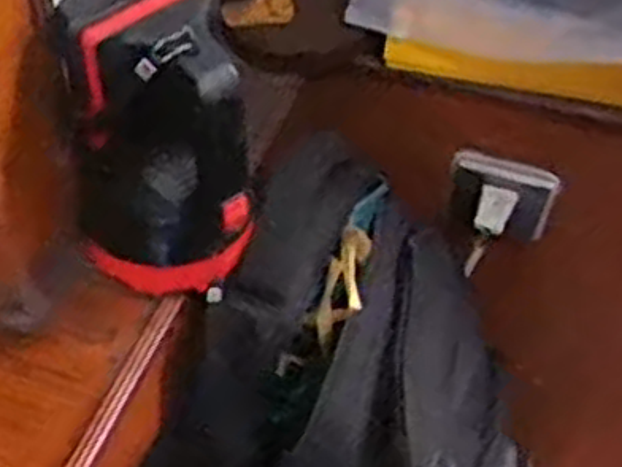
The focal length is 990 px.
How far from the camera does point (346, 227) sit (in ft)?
2.591

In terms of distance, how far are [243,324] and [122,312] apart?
0.101 meters

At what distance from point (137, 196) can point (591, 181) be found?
18.33 inches

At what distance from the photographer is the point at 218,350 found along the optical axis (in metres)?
0.798

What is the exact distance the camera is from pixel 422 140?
3.228ft

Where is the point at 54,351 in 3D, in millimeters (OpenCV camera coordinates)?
(-190, 87, 714)

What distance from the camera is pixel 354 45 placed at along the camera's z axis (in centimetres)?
93.5

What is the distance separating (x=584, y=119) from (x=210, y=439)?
425mm

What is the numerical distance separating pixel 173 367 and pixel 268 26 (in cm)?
33.9

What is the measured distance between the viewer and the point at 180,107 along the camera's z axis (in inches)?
24.56

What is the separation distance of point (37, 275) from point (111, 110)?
0.159 meters

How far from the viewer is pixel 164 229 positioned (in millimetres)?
719

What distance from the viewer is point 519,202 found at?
39.67 inches

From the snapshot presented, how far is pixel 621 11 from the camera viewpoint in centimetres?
84.0

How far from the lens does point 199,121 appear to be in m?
0.629

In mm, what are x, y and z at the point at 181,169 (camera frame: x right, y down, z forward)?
(-88, -43, 670)

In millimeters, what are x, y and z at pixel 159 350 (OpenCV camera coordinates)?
(-113, 87, 728)

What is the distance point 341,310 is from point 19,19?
326 millimetres
